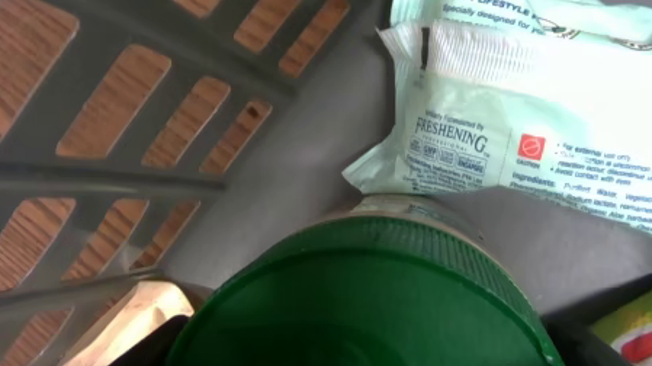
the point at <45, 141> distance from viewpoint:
8.6 cm.
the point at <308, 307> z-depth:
6.4 cm.
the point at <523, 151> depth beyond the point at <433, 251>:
2.9 cm.
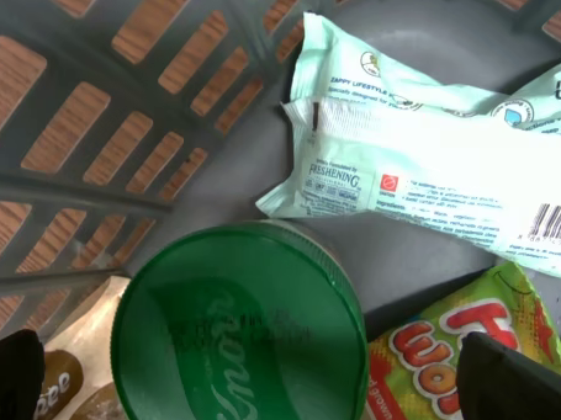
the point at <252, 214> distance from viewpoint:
17.3 cm.
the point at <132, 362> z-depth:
9.4 cm.
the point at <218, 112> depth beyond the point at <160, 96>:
3.2 cm.
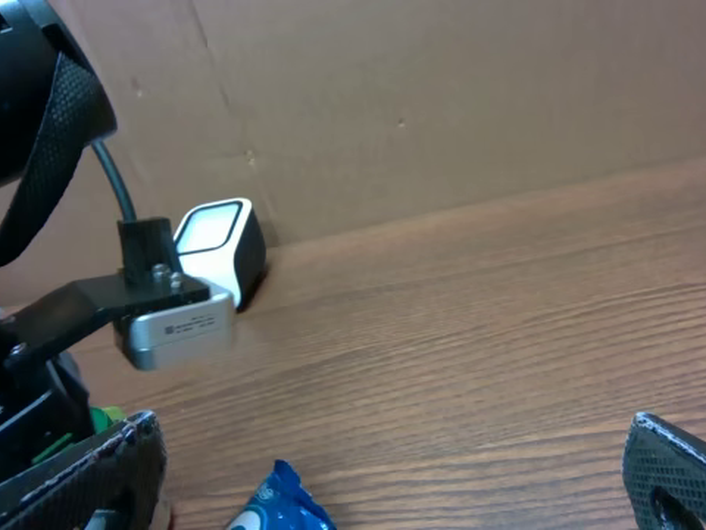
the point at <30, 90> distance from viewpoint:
14.9 cm.
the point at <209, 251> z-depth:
51.2 cm.
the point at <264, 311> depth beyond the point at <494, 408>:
20.0 cm.
